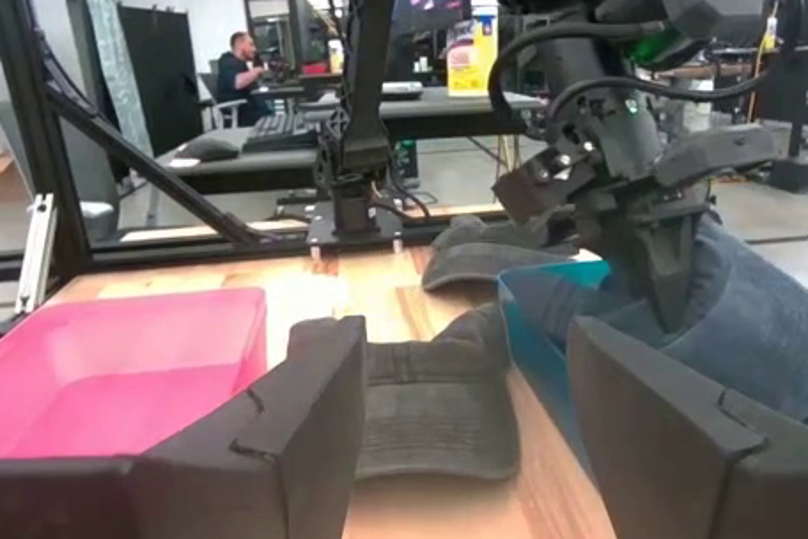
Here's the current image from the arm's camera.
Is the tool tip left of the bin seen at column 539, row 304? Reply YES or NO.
YES
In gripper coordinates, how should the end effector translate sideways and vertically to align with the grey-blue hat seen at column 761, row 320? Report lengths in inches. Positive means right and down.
+7.5, +4.1
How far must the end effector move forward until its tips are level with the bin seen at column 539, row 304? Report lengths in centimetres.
25.9
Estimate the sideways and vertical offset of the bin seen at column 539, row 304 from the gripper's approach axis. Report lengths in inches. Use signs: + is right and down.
+2.8, +4.8
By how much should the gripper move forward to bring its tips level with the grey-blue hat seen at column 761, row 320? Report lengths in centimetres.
20.2
